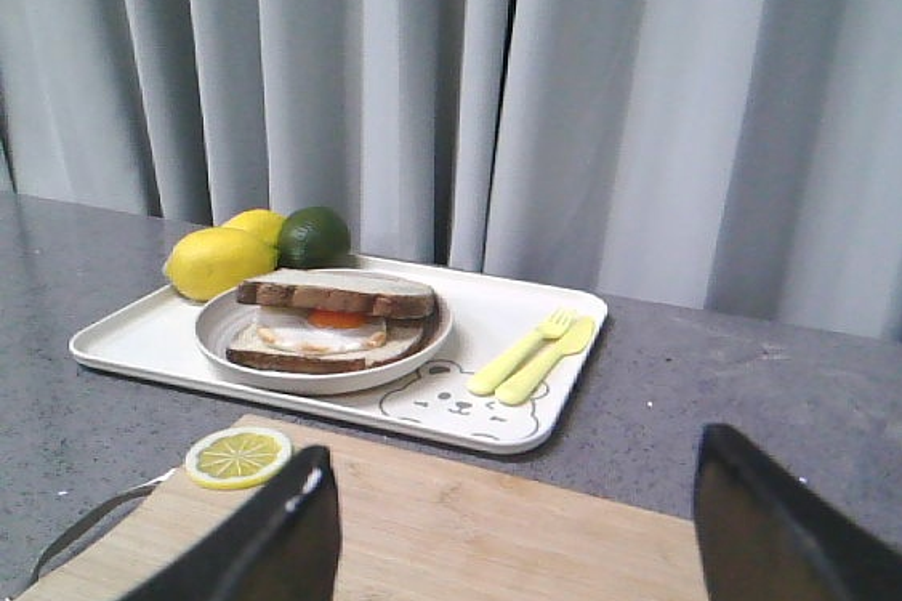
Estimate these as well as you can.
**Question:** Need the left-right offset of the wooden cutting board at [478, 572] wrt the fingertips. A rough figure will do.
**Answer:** Left by 19 mm.

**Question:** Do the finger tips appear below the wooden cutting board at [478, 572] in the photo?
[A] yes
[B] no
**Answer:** [B] no

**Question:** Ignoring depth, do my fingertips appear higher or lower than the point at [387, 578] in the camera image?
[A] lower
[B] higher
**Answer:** [B] higher

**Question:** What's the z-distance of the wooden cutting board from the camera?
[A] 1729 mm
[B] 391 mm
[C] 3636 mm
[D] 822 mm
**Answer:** [B] 391 mm

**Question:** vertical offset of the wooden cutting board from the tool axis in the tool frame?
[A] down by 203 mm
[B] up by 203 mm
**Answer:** [A] down by 203 mm

